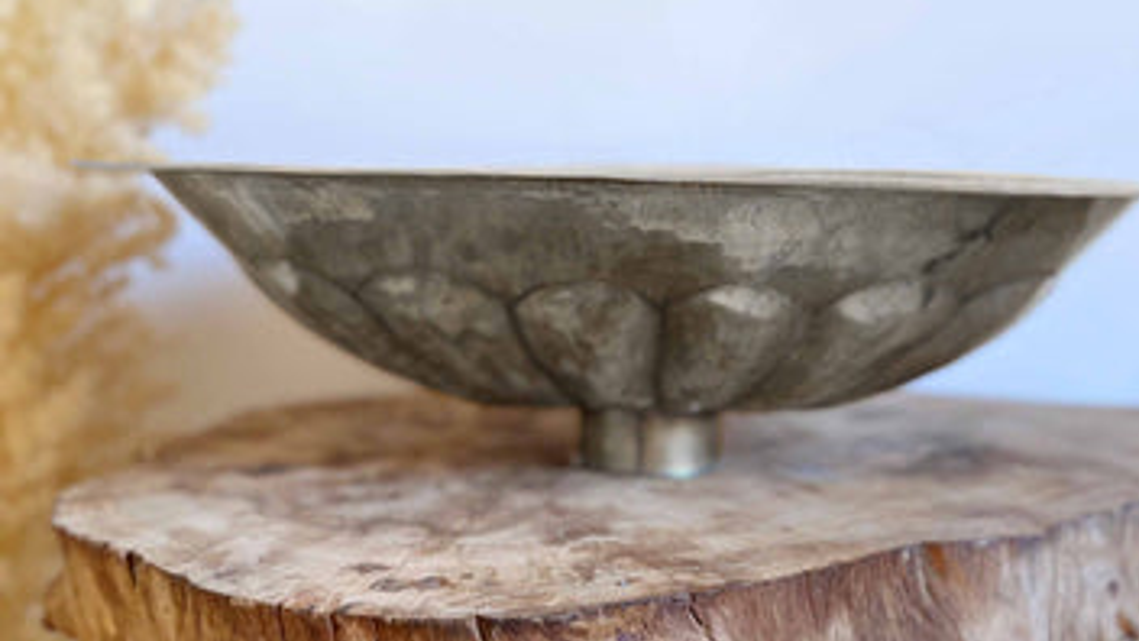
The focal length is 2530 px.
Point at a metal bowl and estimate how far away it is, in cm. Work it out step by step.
Position in the image: (648, 283)
Edge pixels: (241, 263), (1046, 283)
Size in pixels = sqrt((1046 - 241)^2 + (283 - 263)^2) = 805 px
Physical size ≈ 29.7 cm
Depth = focal length * physical size / size in pixels = 2530 * 29.7 / 805 = 93.3 cm
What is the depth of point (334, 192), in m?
0.906
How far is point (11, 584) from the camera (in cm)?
115.1
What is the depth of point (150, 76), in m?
1.159
